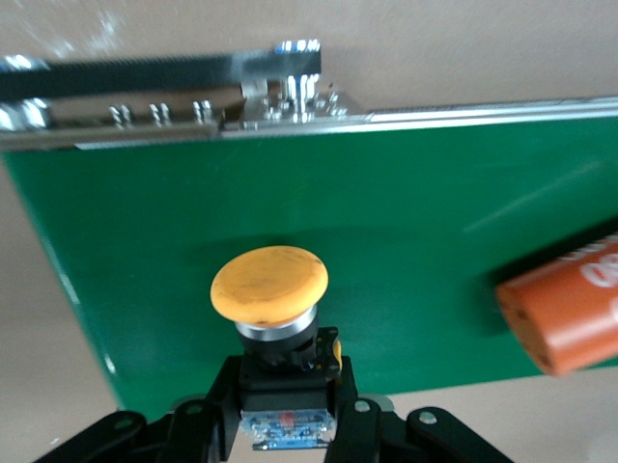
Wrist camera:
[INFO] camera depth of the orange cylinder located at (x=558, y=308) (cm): 15.6
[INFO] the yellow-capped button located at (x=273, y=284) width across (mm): 39
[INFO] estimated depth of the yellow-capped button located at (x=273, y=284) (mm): 125
